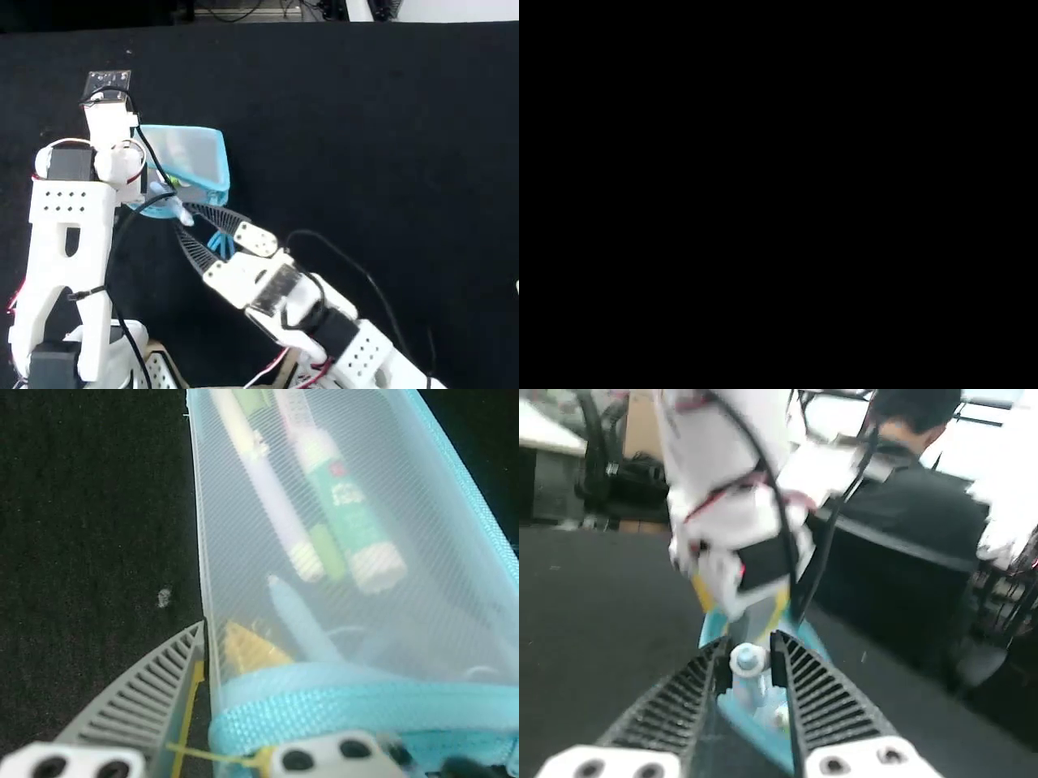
What's the depth of the white pen at x=266, y=494 in this frame in millimetres? Digits only.
185
From this vantage point, how far off is point x=117, y=711 in millimetres? Digits only.
78
When you look at this photo, can you tell me which of the two, point x=41, y=683 or the glue stick at x=348, y=511, is positioned farther away from the camera that took it?
point x=41, y=683
If I'm looking through this camera, how far away is point x=328, y=568 in millimetres? Digits only.
173
